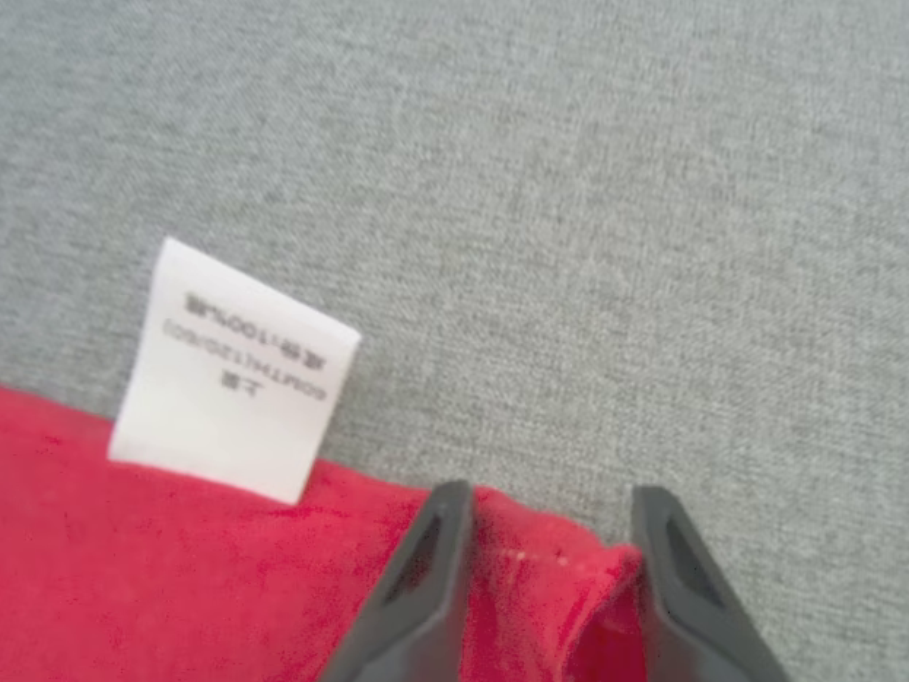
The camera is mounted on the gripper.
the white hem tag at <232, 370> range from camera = 94 mm.
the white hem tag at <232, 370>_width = 26 mm.
